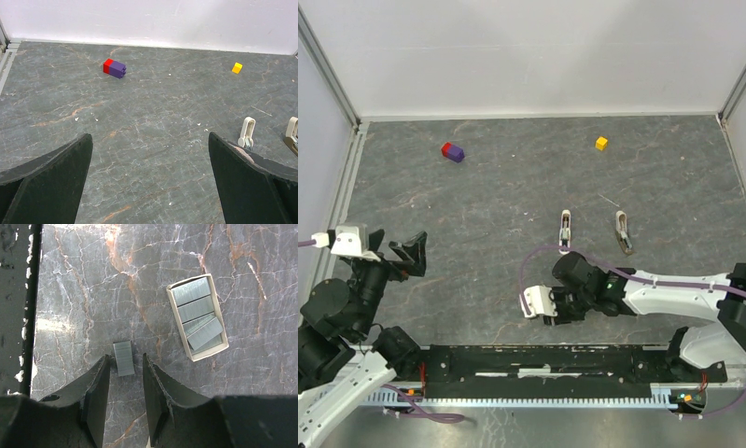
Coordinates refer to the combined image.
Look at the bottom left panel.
Q: For a two-finger grasp, how wide is the staple strip at (124, 358)?
A: 1.3 centimeters
B: 2.8 centimeters
A: A: 1.3 centimeters
Q: Length of the staple strip at (124, 358) (longest side) (cm)?
A: 2.7 centimeters.
